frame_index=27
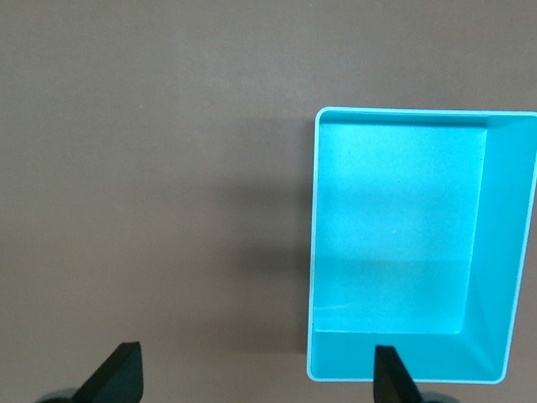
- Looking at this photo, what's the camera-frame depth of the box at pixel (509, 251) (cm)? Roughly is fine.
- 44 centimetres
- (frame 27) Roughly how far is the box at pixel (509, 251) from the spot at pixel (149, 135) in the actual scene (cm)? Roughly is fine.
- 46 centimetres
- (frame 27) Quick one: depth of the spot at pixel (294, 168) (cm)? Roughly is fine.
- 51 centimetres
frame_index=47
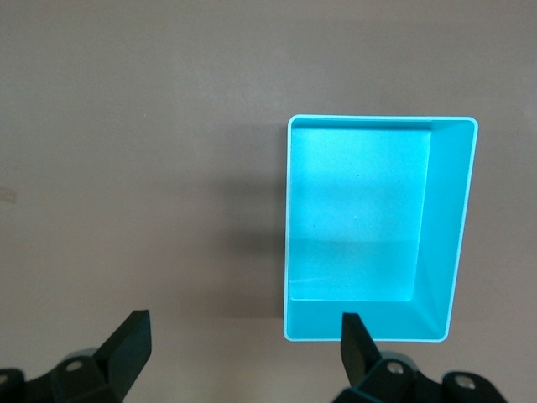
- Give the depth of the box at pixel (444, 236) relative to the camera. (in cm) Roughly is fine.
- 46 centimetres
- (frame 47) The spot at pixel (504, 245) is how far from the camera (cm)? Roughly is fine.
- 54 centimetres
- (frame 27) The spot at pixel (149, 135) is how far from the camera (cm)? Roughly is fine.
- 52 centimetres
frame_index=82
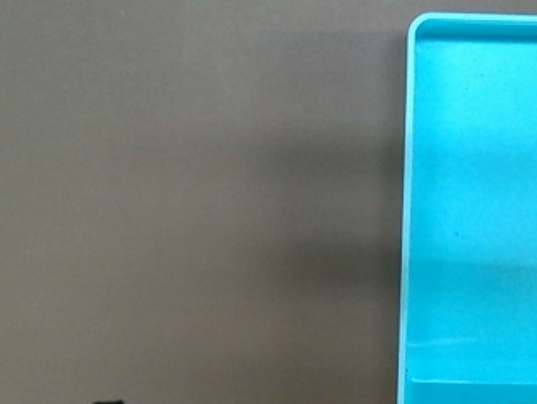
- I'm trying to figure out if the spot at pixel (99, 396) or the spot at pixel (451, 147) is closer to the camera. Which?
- The spot at pixel (451, 147)
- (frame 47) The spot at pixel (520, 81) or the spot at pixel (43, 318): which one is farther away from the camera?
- The spot at pixel (43, 318)
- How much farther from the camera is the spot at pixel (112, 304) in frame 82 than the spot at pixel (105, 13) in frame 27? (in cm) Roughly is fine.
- 8 centimetres
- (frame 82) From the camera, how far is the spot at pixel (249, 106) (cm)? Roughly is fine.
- 52 centimetres
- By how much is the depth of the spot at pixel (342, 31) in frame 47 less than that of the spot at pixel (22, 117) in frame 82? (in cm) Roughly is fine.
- 8 centimetres
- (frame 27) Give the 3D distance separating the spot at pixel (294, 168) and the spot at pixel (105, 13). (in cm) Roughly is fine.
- 30 centimetres
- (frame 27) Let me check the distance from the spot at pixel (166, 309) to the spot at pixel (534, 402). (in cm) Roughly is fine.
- 56 centimetres
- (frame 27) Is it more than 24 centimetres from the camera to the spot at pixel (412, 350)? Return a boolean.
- True
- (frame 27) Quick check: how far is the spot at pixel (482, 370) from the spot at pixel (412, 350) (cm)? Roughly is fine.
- 9 centimetres
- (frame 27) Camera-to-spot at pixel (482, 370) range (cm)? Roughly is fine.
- 47 centimetres
